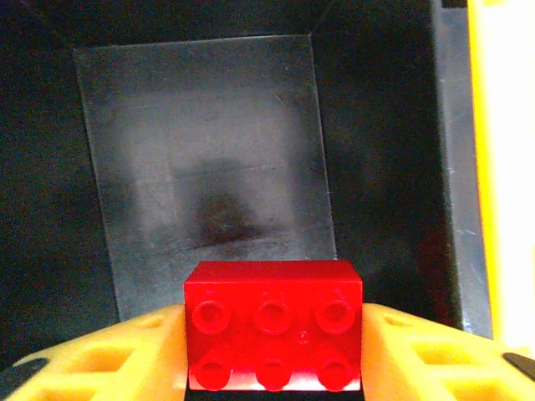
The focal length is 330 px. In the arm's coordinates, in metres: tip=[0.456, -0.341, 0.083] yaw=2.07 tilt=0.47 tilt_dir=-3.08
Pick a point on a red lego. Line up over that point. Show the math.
Red lego: pixel (273, 327)
Going straight down, the gripper lands at: (273, 322)
Offset right in the picture ≈ -0.002 m
Offset up in the picture ≈ 0.003 m
Picture right, in the arm's axes = (cos(yaw), sin(yaw)) = (cos(2.07), sin(2.07)) = (-0.479, 0.878)
Picture up, in the arm's axes = (-sin(yaw), cos(yaw)) = (-0.878, -0.479)
Move = offset right · picture right + offset up · picture up = -0.002 · (-0.479, 0.878) + 0.003 · (-0.878, -0.479) = (-0.002, -0.003) m
New position = tip + move = (0.456, -0.341) + (-0.002, -0.003) = (0.454, -0.344) m
Distance to move = √((-0.002)² + (-0.003)²) = 0.004 m
Lined up before the move (within 0.02 m)? 0.004 < 0.02, so yes
